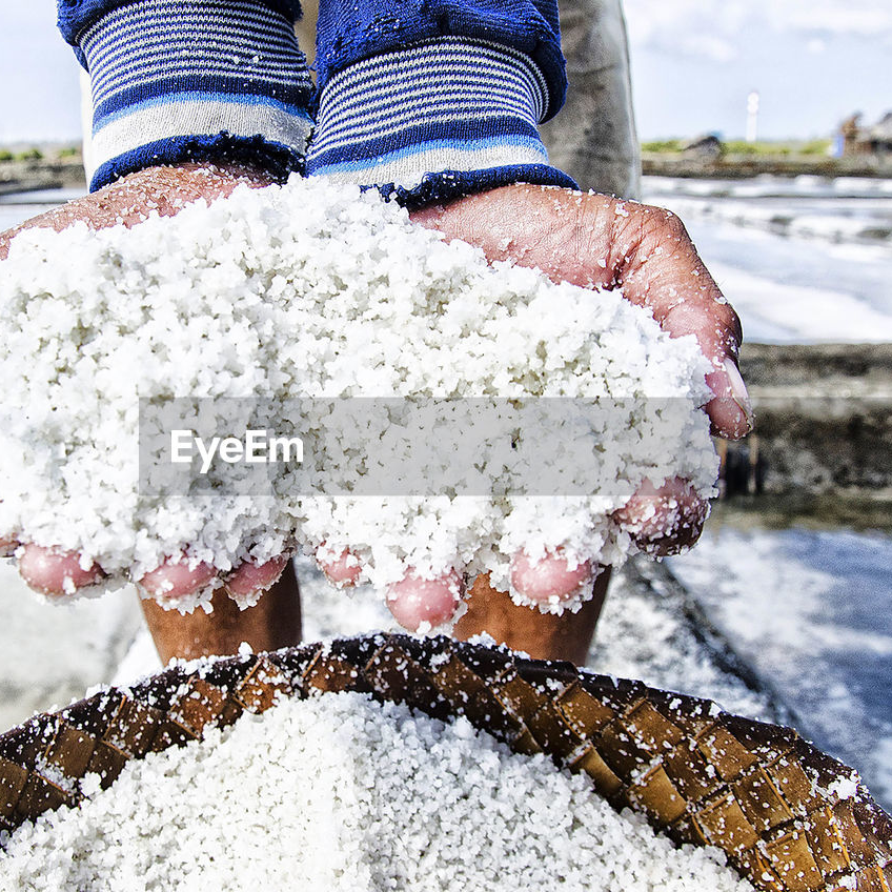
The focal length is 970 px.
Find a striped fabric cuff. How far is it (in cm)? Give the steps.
Pixel: (433, 121)
Edge pixels: (316, 133), (544, 116)
Size in the image = √((544 - 316)² + (133 - 116)²) = 229 px
True size ≈ 8.5 cm
Distance = focal length × true size / size in the image = 970 × 8.5 / 229 = 36.0 cm
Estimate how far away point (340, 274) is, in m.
0.275
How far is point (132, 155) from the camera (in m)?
0.351
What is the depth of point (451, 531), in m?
0.255
